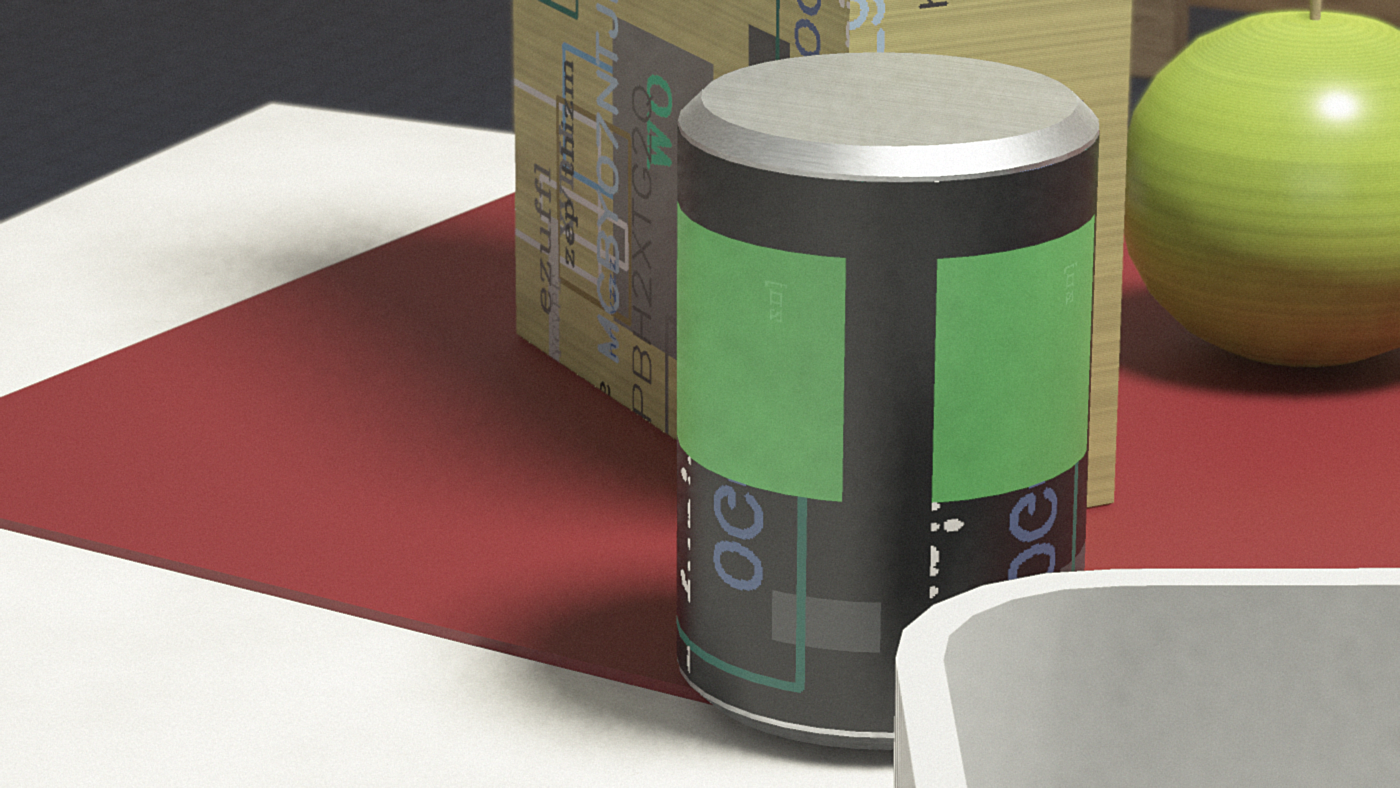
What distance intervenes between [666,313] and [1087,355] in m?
0.170

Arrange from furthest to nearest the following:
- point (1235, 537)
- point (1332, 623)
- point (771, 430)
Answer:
point (1235, 537) → point (771, 430) → point (1332, 623)

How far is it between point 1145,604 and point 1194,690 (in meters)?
0.017

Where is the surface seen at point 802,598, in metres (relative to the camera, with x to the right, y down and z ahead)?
(0.018, 0.036, 0.745)

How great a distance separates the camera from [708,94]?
0.753 metres

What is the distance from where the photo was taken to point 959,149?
0.721 metres

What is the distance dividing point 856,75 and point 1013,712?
0.135 meters

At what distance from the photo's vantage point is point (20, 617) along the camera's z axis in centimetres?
82.0

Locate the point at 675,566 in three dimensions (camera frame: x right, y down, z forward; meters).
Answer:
(-0.005, 0.034, 0.841)

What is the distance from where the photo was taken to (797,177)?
72.2 centimetres

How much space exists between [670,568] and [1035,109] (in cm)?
14.3

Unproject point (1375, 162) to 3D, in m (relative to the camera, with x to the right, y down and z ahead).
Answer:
(0.145, -0.050, 0.919)

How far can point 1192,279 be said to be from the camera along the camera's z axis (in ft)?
3.073

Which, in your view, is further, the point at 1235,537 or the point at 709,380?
the point at 1235,537

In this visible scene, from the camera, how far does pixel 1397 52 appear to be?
3.072 feet

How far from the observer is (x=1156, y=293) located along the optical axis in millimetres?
955

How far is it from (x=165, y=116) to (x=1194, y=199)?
3295 millimetres

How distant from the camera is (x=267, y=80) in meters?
4.291

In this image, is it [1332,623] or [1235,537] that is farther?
[1235,537]

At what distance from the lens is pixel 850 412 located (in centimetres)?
73.2

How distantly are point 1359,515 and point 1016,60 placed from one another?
12.1 centimetres

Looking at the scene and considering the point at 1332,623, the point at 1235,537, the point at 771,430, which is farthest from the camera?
the point at 1235,537
